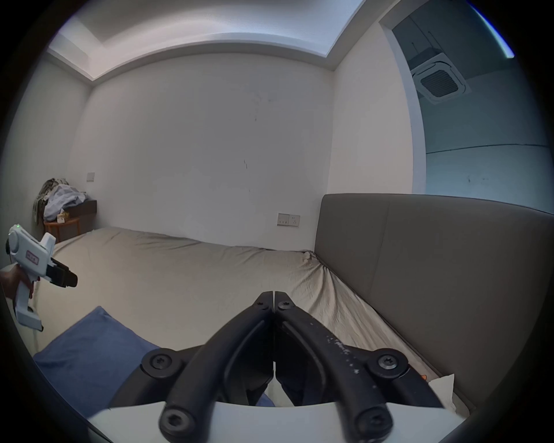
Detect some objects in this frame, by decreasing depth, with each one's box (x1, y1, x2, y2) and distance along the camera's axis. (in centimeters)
1. white wall socket: [288, 214, 300, 227], 130.6 cm
2. white wall socket: [277, 213, 289, 226], 129.3 cm

